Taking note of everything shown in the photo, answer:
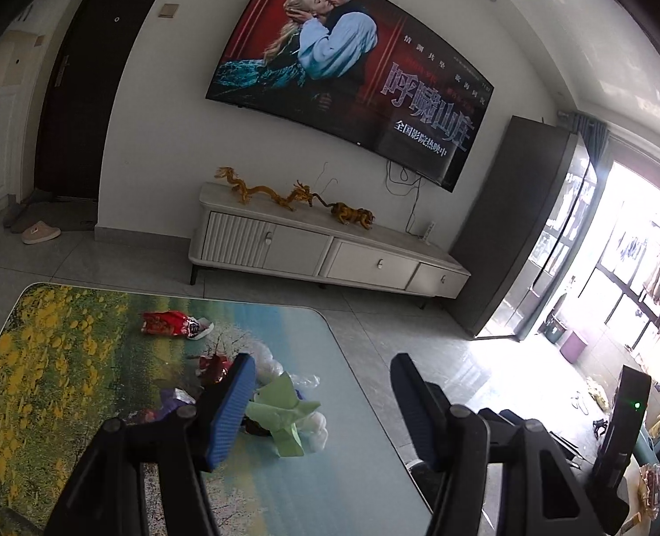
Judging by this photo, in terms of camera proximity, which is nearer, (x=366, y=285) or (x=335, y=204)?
(x=335, y=204)

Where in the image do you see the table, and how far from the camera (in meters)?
(349, 497), 0.226 meters

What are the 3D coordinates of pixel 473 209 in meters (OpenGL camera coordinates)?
(1.152, 0.483, -1.936)

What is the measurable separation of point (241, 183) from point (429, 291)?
1.36 meters

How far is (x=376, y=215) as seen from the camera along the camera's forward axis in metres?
1.67

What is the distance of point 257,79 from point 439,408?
1295 mm

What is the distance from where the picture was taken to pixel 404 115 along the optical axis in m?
1.28

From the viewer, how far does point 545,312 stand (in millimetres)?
2129

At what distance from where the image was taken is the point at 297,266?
130.8 centimetres

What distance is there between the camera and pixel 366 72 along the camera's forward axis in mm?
1090

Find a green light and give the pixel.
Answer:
[637,405]

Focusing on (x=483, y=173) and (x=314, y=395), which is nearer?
(x=314, y=395)

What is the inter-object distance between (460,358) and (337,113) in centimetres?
156.0

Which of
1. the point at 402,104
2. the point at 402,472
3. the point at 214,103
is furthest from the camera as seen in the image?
the point at 402,104

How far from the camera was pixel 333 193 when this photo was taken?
1.47m

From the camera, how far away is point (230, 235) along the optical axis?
3.602ft

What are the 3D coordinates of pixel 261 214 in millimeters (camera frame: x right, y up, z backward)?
(-287, 225, -1102)

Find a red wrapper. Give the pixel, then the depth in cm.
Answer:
(170,323), 31.7 cm

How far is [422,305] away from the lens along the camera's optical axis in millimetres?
1886

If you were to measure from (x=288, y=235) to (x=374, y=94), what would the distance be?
0.85m
